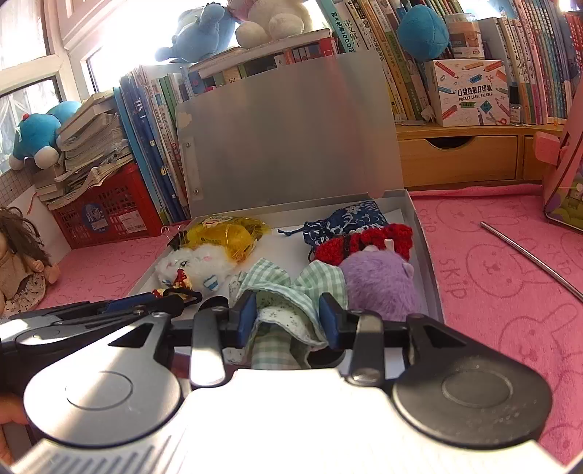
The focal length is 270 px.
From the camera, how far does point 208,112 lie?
0.367m

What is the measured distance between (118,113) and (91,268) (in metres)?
0.297

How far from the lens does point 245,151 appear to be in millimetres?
372

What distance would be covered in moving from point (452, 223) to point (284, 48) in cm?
31.8

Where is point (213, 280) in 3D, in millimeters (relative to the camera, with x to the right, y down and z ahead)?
(-78, 49, 269)

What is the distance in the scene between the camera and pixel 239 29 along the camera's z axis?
13.28 inches

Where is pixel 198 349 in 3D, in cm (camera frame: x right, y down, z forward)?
(-2.6, 3.3, 6.9)

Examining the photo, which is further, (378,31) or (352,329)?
(378,31)

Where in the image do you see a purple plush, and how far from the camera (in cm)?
(379, 281), 17.6 cm

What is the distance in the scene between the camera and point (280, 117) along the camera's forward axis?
0.344m

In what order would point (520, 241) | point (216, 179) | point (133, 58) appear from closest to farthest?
point (520, 241)
point (216, 179)
point (133, 58)

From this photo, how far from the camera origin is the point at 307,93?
0.318 meters

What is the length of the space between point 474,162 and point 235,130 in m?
0.348

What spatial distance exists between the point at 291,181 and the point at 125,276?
0.294 m

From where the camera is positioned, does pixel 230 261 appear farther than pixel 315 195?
No

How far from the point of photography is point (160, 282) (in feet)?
0.974

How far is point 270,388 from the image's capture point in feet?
0.174

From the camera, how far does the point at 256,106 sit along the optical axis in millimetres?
348

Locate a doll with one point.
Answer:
(18,263)

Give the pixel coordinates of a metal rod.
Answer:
(531, 257)
